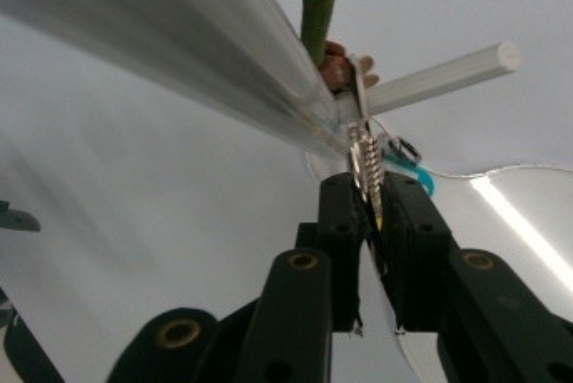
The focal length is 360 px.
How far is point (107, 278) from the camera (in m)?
0.28
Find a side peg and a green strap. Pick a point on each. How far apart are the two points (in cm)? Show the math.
Side peg: pixel (451, 71), depth ≈ 8.7 cm
Green strap: pixel (318, 15), depth ≈ 8.5 cm
Difference across the image ≈ 3.4 cm
Depth difference = 8.7 − 8.5 = 0.2 cm
Straight-line distance = √(difference across the image² + depth difference²) = √(3.4² + 0.2²) = 3.4 cm
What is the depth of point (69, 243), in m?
0.28
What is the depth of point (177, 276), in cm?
26.8
